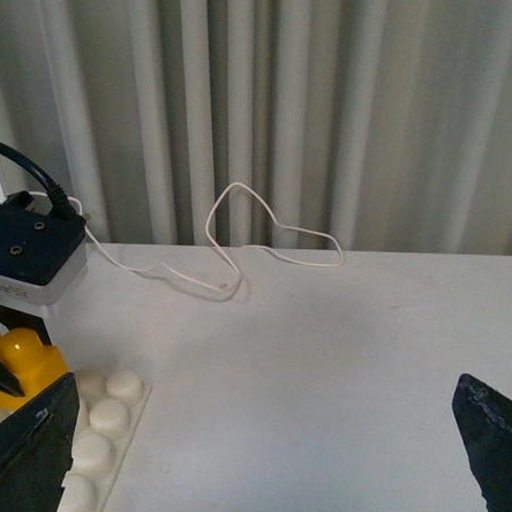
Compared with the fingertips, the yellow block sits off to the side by 12.1 cm to the left.
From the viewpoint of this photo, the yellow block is 28.2 cm away.
